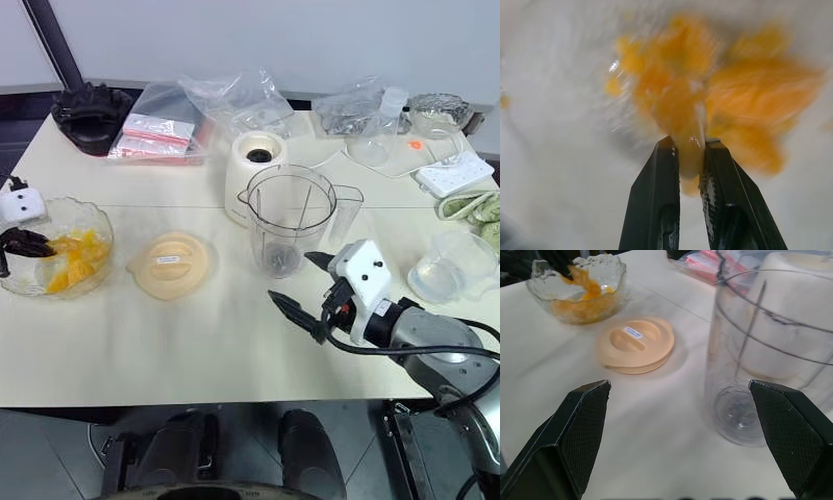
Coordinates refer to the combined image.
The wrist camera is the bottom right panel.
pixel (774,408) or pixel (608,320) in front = pixel (774,408)
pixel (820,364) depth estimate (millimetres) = 108
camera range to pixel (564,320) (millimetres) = 386
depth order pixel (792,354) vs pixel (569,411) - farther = pixel (792,354)
